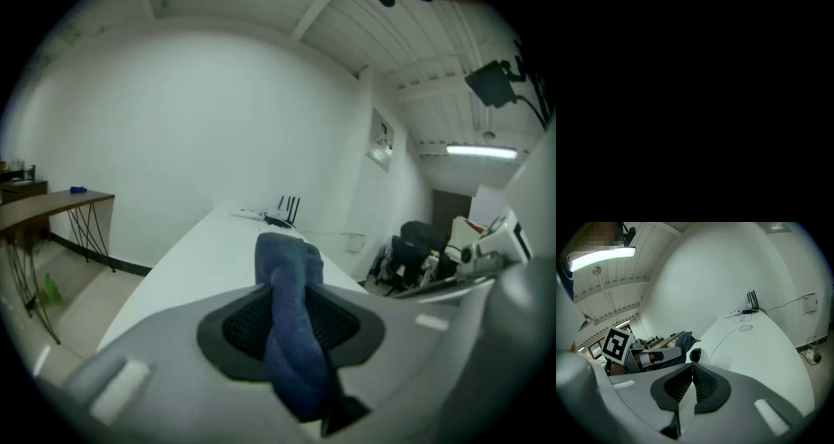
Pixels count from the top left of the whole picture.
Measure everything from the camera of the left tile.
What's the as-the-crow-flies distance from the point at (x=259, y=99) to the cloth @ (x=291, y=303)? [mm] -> approx. 1232 mm
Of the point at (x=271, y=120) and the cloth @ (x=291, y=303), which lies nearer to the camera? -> the cloth @ (x=291, y=303)
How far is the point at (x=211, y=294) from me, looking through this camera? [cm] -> approx. 22.7 cm
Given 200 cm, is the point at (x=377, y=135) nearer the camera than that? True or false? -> true
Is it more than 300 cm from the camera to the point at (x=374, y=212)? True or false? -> false
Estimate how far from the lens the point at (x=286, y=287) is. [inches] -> approx. 3.9 in
